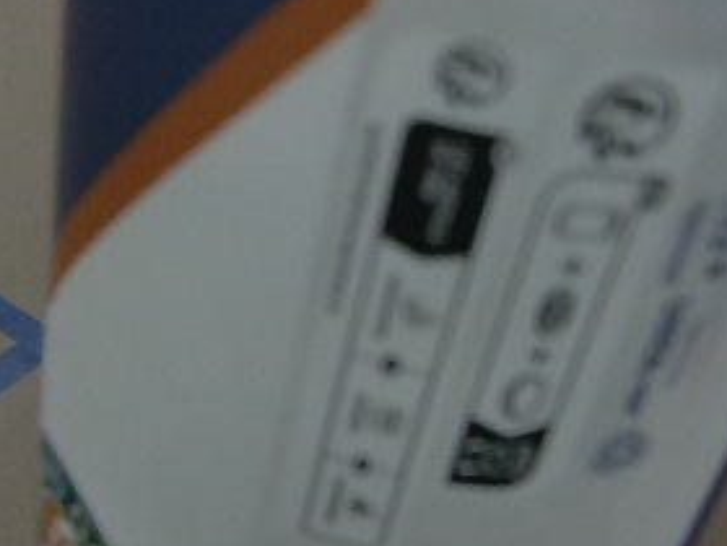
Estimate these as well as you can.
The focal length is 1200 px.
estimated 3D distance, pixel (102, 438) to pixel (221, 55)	4.4 cm
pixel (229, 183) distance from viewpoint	8.5 cm
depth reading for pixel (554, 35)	7.2 cm
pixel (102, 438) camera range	10.9 cm
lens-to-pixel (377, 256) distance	8.3 cm
